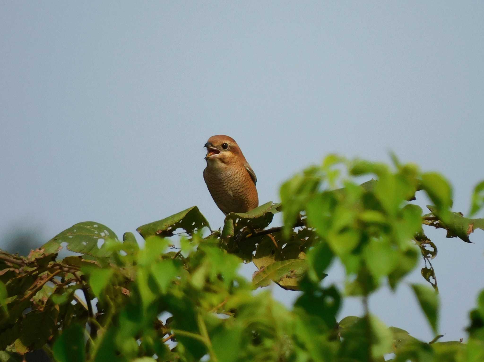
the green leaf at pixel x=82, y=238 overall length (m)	0.076
